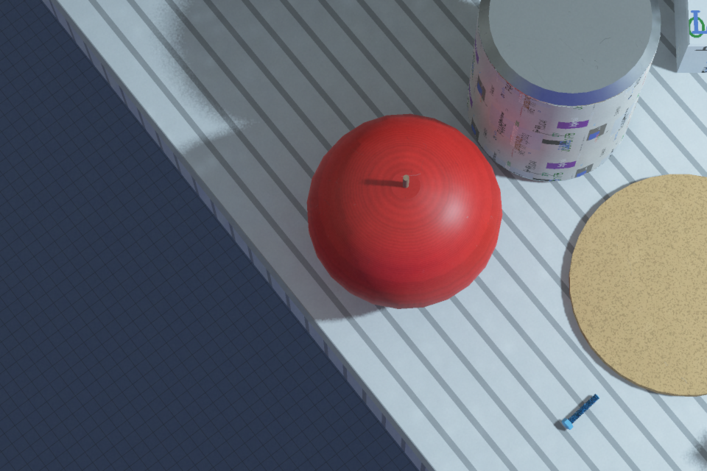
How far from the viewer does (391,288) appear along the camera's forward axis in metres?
0.85

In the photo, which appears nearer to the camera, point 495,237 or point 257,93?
point 495,237

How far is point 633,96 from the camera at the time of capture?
843mm

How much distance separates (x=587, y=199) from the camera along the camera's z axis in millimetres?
916

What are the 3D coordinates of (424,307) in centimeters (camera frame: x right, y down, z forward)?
(3.1, 3.2, 90.3)

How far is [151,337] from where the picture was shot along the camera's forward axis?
172.5cm

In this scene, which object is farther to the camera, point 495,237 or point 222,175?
point 222,175

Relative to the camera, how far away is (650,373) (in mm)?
890

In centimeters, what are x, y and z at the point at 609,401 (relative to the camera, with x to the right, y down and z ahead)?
(11.2, 7.3, 89.1)

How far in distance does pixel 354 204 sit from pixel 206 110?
0.12m

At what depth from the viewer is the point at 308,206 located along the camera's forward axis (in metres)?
0.87

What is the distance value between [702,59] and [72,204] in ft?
3.06

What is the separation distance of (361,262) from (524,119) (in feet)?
0.29

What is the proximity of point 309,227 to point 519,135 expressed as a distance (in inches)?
3.83

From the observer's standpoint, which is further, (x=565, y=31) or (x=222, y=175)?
(x=222, y=175)

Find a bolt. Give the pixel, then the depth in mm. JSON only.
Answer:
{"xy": [579, 412], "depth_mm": 886}

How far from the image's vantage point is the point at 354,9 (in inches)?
37.09

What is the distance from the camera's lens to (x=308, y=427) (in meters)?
1.70
